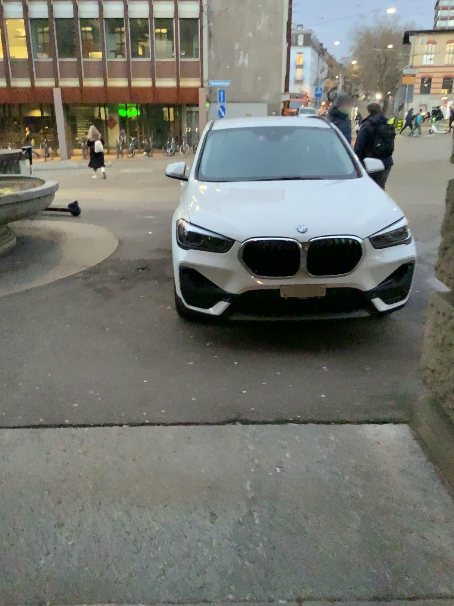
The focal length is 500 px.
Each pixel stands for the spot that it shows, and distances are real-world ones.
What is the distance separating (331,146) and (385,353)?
2213 mm

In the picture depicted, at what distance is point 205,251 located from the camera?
3.51 metres

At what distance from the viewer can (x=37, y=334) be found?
3775mm

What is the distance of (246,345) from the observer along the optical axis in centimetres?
356

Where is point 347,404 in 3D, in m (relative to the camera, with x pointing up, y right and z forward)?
(-0.60, 0.67, 2.80)

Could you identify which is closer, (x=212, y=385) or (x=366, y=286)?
(x=212, y=385)

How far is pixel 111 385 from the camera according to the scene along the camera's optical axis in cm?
301

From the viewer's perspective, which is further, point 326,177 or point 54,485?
point 326,177

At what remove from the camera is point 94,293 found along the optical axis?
4668mm

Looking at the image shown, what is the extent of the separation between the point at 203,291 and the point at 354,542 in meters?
2.04

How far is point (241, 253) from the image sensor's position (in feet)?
11.4

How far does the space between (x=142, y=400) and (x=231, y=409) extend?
1.70 feet

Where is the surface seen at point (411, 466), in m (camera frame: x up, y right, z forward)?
(-0.76, 0.83, 2.26)

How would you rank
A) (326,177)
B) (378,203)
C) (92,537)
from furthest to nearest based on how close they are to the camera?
(326,177) > (378,203) > (92,537)

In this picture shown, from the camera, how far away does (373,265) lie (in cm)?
345

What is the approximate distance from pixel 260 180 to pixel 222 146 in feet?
2.13

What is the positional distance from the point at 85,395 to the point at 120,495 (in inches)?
36.2

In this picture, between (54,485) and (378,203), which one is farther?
(378,203)

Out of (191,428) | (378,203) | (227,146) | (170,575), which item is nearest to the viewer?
(170,575)

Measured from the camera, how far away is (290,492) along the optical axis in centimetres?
211

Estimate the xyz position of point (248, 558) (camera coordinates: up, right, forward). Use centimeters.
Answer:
(-92, 8, 178)

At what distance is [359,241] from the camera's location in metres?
3.39

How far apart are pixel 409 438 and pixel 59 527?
5.37 feet
